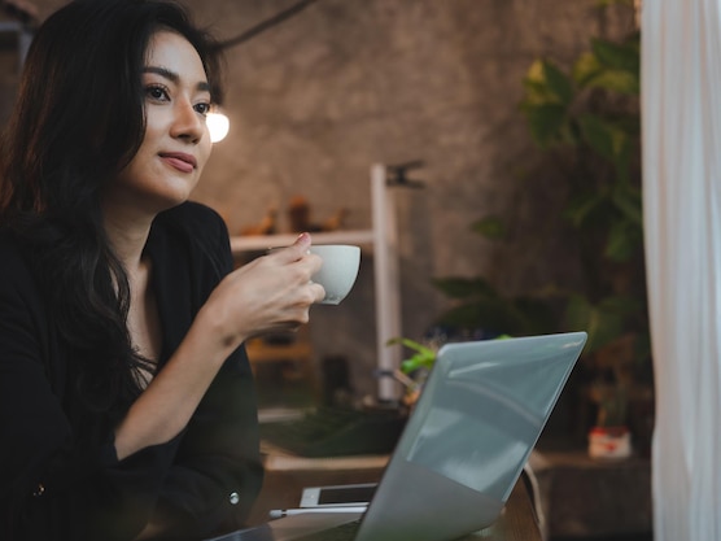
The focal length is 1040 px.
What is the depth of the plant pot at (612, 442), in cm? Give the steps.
Endpoints: (588, 442), (631, 442)
Actual size ≈ 14.2 cm
Size in the image = 631 - 588 = 43 px
Distance from the camera = focal length × actual size / size in the image = 1040 × 14.2 / 43 = 343.4 cm
